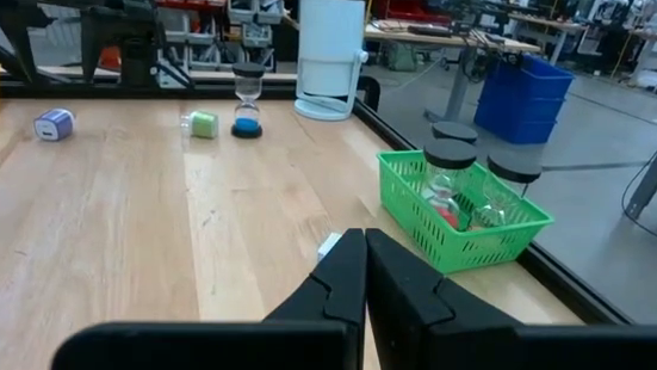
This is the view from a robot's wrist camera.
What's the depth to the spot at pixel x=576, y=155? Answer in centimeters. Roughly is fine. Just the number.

278

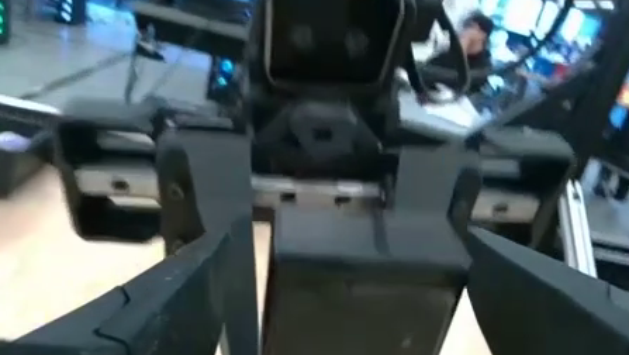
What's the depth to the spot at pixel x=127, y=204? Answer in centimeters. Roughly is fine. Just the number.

19

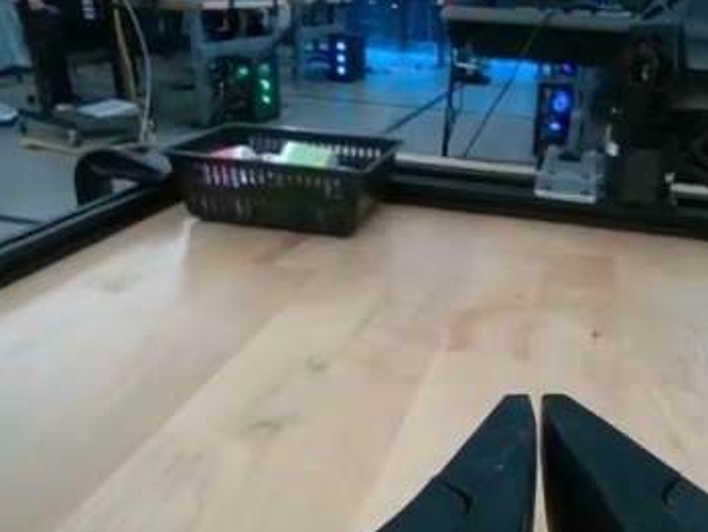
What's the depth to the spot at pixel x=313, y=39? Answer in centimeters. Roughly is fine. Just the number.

468

